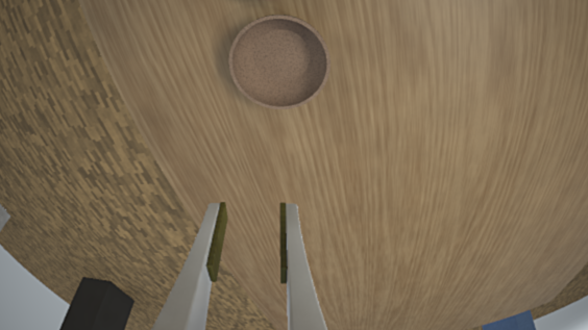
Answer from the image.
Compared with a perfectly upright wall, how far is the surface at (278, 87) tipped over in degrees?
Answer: 52
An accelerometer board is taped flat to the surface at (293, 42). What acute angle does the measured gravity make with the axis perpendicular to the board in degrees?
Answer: 0
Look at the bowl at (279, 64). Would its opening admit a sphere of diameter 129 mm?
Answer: no
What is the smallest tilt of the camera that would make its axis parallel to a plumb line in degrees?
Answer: 39
